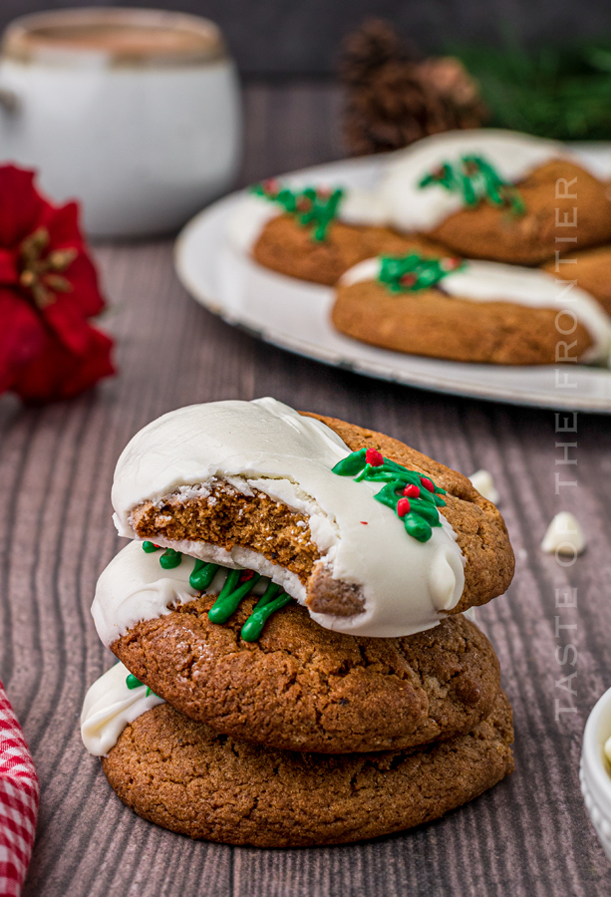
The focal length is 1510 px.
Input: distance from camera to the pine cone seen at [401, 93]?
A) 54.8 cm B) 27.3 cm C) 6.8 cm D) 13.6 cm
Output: A)
